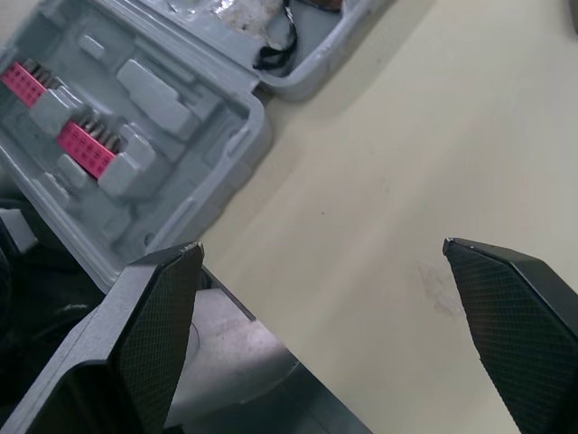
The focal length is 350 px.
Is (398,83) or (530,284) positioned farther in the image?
(398,83)

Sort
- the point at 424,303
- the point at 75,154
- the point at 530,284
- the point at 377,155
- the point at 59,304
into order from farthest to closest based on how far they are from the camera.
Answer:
the point at 59,304 > the point at 75,154 > the point at 377,155 > the point at 424,303 > the point at 530,284

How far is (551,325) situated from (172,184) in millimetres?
170

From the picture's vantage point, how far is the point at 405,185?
0.534 ft

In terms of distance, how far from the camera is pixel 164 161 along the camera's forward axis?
188 millimetres

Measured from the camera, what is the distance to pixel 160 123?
0.624ft

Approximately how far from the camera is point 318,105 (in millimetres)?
184

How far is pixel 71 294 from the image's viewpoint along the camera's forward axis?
0.25m

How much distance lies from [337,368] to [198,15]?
20.8 cm

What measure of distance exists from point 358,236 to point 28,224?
23.4cm

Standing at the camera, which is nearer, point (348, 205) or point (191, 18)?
point (348, 205)

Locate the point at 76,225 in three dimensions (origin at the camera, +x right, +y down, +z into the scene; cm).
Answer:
(-11.7, 0.3, 19.2)

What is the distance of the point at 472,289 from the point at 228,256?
4.66 inches

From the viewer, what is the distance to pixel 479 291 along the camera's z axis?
0.281 ft

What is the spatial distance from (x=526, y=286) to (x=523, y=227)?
0.301 feet

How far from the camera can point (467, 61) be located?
168mm

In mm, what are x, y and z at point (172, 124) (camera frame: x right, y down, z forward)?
(-63, -51, 188)

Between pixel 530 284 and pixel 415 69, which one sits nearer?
pixel 530 284

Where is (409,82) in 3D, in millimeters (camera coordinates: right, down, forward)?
(58, -67, 173)

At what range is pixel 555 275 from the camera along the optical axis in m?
0.07

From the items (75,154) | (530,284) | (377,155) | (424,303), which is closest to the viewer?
(530,284)

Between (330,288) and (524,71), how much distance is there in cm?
13.2

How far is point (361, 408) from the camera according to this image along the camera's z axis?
0.480 ft
